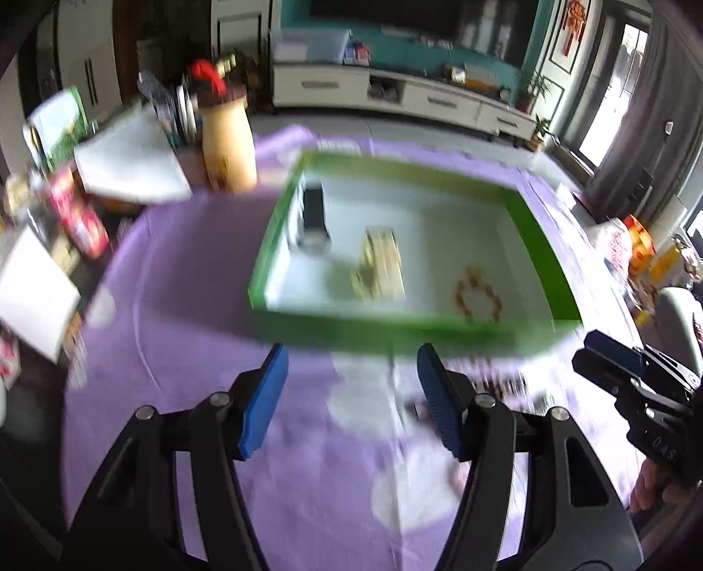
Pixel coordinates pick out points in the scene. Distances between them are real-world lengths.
Query: Please give distance of pixel <164, 167> from pixel <263, 224>. A rough figure will do. Write numbers in words.
Result: Seventeen centimetres.
Query: For this image, determine the depth of pixel <150, 240>. A rough figure will do. Write numbers in words.
Result: Twenty-six centimetres.
Query: From where this photo was taken, how far away is pixel <496, 417>? A rough figure will do. Write numbers in words.
Result: Six centimetres.
